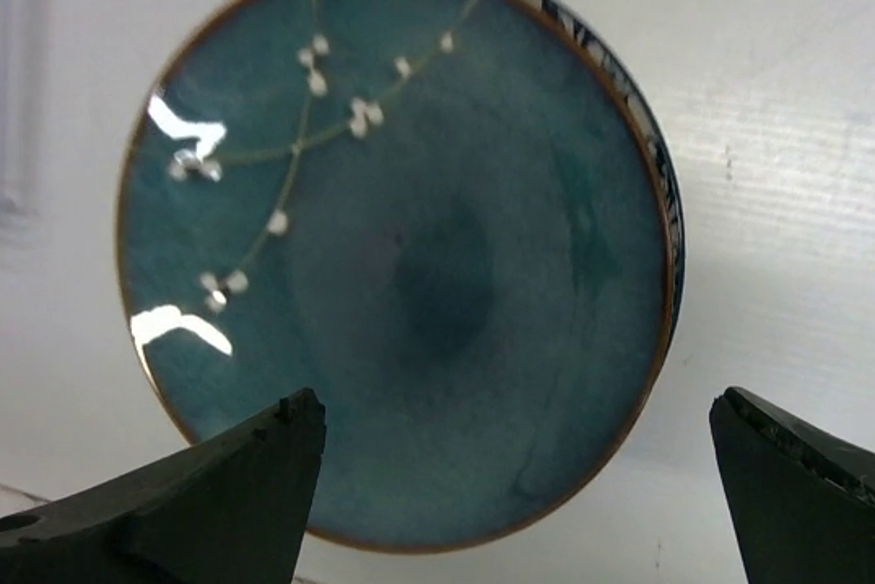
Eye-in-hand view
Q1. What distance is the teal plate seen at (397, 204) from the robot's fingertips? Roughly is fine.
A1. 0.12 metres.

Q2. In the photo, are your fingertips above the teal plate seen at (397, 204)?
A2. No.

